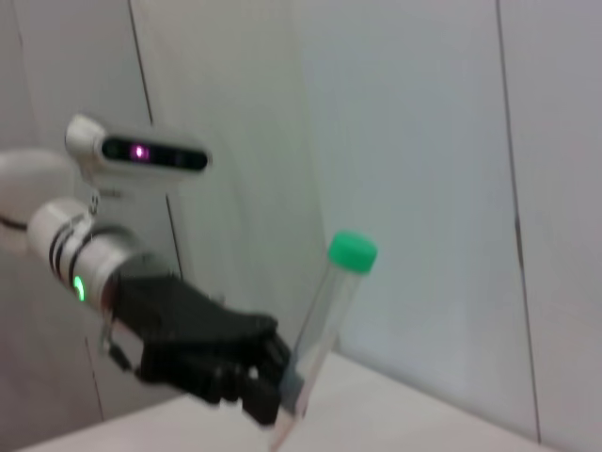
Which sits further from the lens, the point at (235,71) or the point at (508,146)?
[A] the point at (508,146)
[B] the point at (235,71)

B

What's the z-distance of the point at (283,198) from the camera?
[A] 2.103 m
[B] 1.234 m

B

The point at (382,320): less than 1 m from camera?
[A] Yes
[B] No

A

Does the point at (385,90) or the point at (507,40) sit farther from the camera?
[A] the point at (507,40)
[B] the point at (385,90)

B

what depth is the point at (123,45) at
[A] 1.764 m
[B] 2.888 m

A

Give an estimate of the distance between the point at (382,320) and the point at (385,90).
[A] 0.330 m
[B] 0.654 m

A

